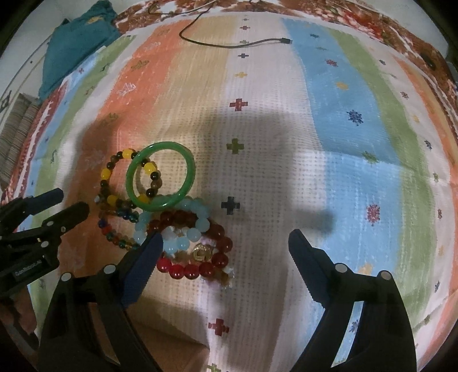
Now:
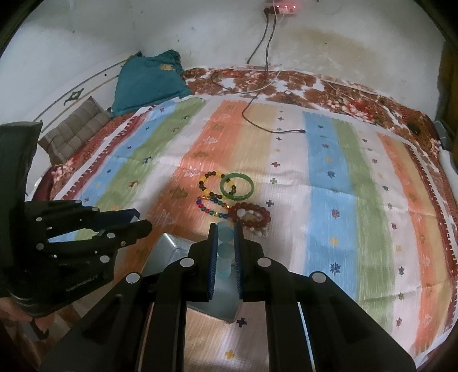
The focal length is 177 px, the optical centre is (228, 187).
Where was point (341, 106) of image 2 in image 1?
[336, 17]
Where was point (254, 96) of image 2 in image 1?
[204, 10]
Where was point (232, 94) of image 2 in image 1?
[173, 16]
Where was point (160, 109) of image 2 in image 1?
[79, 70]
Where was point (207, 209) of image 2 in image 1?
[116, 235]
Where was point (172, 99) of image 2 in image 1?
[96, 51]
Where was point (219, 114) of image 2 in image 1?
[146, 46]
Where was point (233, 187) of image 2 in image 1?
[155, 174]
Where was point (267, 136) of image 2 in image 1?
[221, 54]
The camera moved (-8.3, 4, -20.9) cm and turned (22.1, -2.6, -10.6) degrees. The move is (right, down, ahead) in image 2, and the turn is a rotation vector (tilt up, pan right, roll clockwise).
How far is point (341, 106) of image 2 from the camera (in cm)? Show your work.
In image 1: (336, 17)
Lens distortion: too large to triangulate
Estimated depth ≈ 61.9 cm
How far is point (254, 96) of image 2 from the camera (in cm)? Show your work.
In image 1: (204, 10)
Lens distortion: too large to triangulate
Estimated depth ≈ 67.5 cm
